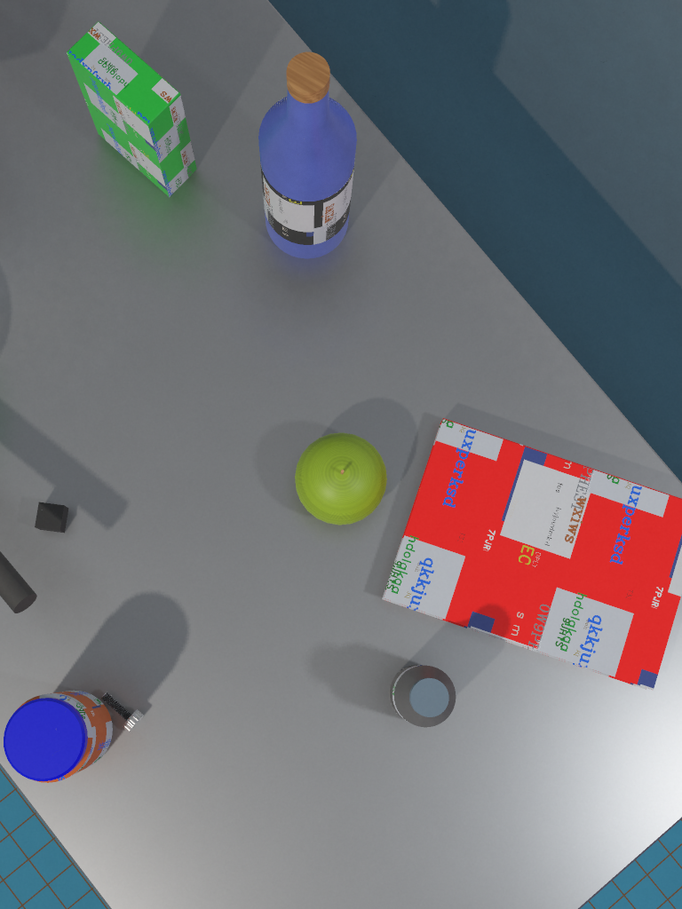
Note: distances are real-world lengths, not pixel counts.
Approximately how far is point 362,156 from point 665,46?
283mm

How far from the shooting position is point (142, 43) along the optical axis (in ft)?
3.968

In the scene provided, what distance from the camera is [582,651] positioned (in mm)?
1110

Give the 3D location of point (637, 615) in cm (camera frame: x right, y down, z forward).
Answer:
(25.4, 13.8, 111.6)

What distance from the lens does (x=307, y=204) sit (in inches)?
40.96

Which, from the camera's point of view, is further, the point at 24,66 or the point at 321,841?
the point at 24,66

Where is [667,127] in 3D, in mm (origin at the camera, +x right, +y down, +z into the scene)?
(296, -297, 1180)

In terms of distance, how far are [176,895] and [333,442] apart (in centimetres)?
40.3

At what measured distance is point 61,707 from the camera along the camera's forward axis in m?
0.986

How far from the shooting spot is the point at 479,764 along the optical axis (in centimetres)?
111.7

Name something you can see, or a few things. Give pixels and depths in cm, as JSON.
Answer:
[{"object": "bolt", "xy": [123, 712], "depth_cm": 110.3}, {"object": "cube", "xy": [51, 517], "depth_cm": 111.7}]

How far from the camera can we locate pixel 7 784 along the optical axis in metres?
1.733

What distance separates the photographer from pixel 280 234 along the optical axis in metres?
1.141

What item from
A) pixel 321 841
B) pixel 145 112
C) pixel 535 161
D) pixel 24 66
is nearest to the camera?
pixel 145 112

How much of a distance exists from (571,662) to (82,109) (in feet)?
2.193

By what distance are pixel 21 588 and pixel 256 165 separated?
0.447 meters

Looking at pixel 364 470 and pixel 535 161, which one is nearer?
pixel 364 470

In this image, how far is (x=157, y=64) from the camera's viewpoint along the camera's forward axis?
1.207 meters
